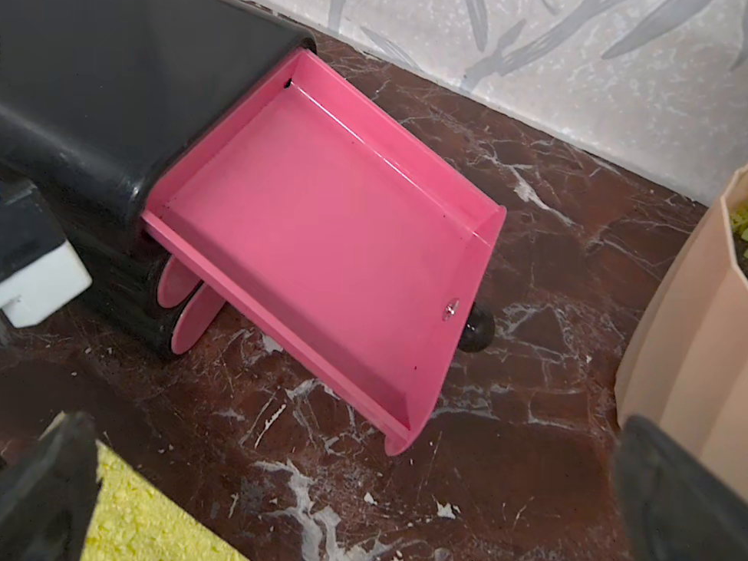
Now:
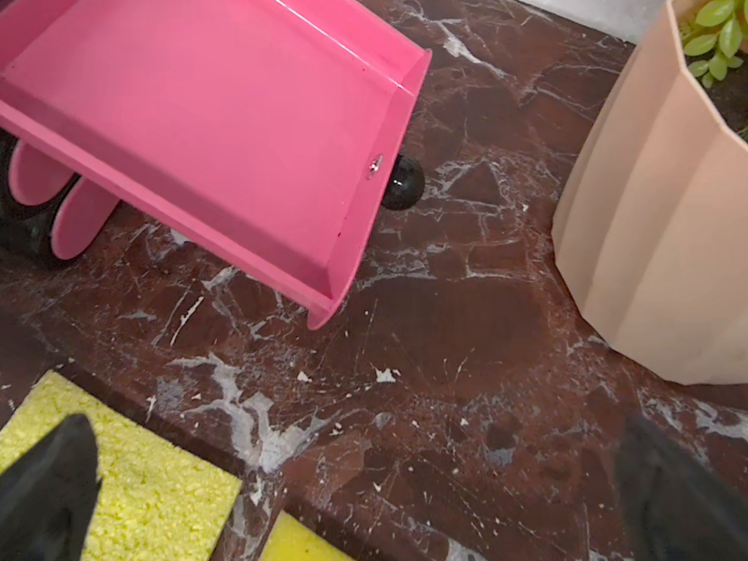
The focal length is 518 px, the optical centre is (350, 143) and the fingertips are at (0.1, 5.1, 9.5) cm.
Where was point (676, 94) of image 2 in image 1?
[729, 285]
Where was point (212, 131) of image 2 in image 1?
[318, 265]
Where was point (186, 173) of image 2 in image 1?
[297, 300]
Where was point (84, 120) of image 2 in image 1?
[221, 244]
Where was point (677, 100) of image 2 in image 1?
[730, 288]
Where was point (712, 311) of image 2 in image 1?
out of view
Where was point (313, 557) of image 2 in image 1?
out of view
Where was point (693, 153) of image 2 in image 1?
[745, 343]
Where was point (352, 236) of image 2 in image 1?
[429, 372]
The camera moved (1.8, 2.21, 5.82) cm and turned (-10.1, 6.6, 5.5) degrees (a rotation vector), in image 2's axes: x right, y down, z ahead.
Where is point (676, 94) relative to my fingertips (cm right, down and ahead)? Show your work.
In image 1: (729, 285)
Lens distortion: small, but non-square pixels can throw off triangulation
Depth by eye ≈ 23.2 cm
Right of the camera = (x - centre x) · depth / focal length = (676 - 350) · 23.2 / 518 = 14.6 cm
Down from the camera = (y - centre y) · depth / focal length = (94 - 143) · 23.2 / 518 = -2.2 cm
From the fingertips = (right, down, depth) - fingertips = (14.6, -2.2, 23.2) - (0.1, 5.1, 9.5) = (14.5, -7.3, 13.7) cm
Would closing now pinch that exact spot? no
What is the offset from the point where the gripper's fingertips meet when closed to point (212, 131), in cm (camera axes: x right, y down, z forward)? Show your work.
In image 1: (318, 265)
Lens distortion: small
With the camera's turn undone = (318, 265) rotated by (10.1, -6.6, -5.5) degrees = (266, 178)
Disparity in x = 266 - 212 = 54 px
Pixels from centre = 266 - 350 = -84 px
Depth = (focal length · move right - pixels from centre · move ahead) / disparity = (518 · 1.8 - (-84) · 5.82) / 54 = (932.4 - (-488.88)) / 54 = 1421.28 / 54 = 26.3 cm
Right of the camera = (x - centre x) · depth / focal length = (212 - 350) · 26.3 / 518 = -7.0 cm
Down from the camera = (y - centre y) · depth / focal length = (131 - 143) · 26.3 / 518 = -0.6 cm
From the fingertips = (right, down, depth) - fingertips = (-7.0, -0.6, 26.3) - (0.1, 5.1, 9.5) = (-7.1, -5.7, 16.8) cm
Would closing now pinch that exact spot? no
